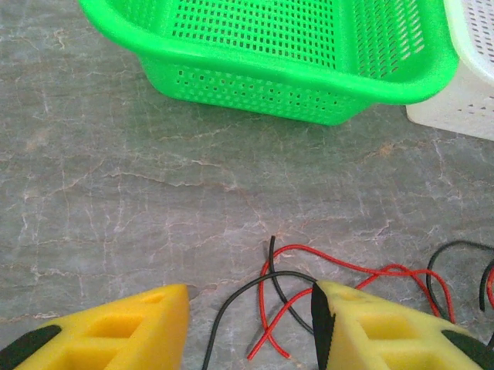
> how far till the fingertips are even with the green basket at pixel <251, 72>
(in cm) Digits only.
12.2
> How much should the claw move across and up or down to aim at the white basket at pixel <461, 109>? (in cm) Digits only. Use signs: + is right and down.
(+18.5, -1.8)
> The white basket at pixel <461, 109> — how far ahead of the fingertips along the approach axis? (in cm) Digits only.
19.7
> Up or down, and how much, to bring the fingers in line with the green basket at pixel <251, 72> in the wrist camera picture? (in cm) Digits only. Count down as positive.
-5.4
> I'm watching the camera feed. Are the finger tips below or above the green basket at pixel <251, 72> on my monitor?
below
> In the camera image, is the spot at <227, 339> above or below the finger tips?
below
